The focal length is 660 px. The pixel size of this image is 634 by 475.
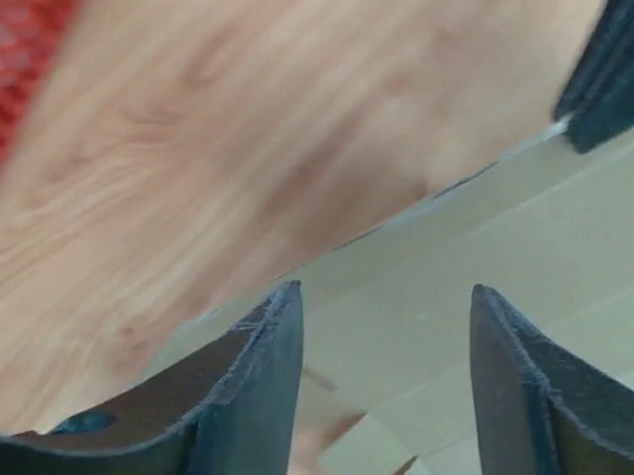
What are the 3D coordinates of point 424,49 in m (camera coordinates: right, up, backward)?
(0.073, 0.126, -0.430)

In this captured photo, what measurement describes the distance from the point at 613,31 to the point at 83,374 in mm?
332

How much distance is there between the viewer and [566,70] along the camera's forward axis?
431 mm

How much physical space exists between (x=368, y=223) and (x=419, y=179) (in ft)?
0.14

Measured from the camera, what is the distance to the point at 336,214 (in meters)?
0.41

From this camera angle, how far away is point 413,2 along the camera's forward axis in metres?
0.44

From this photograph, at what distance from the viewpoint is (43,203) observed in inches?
15.88

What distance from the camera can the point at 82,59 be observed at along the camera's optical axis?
419 millimetres

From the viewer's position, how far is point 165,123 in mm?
415

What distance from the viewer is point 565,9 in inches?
17.30

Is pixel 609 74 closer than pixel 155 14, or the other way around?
pixel 609 74

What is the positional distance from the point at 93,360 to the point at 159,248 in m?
0.07

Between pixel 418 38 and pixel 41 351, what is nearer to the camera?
pixel 41 351

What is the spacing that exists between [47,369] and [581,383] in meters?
0.36

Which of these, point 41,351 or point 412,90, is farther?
point 412,90

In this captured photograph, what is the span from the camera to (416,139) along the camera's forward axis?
0.42 meters

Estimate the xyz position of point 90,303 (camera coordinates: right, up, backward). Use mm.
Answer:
(-129, -38, -394)

